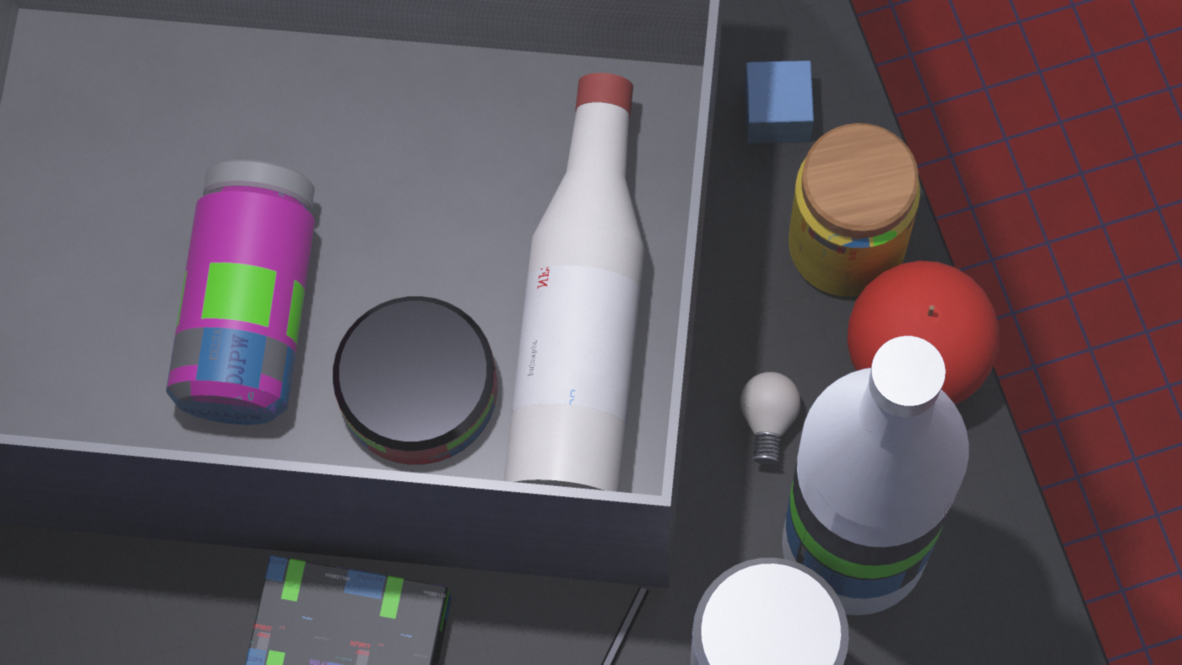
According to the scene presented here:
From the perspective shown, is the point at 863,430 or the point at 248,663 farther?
the point at 248,663

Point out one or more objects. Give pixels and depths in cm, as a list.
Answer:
- jar [242, 293]: 132.4 cm
- block [778, 101]: 138.9 cm

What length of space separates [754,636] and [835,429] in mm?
133

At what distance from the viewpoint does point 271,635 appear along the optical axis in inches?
51.30

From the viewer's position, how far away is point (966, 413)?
136.3 cm

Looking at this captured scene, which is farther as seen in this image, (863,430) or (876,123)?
(876,123)

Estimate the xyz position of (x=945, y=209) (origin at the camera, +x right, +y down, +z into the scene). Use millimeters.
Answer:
(296, -103, 2148)

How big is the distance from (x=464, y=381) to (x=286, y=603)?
14.7 centimetres

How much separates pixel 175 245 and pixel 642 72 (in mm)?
274

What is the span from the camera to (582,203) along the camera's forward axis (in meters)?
1.34

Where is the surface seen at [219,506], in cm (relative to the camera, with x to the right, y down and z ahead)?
(-18.4, 8.6, 126.8)

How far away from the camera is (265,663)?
4.260 feet

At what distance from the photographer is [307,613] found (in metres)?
1.31

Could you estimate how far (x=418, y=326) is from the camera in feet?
4.42

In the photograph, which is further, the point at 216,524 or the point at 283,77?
the point at 283,77

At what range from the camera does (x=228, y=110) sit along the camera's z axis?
1425mm

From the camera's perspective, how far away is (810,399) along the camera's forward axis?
1.37 m

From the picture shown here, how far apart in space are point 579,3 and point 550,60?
2.73 inches
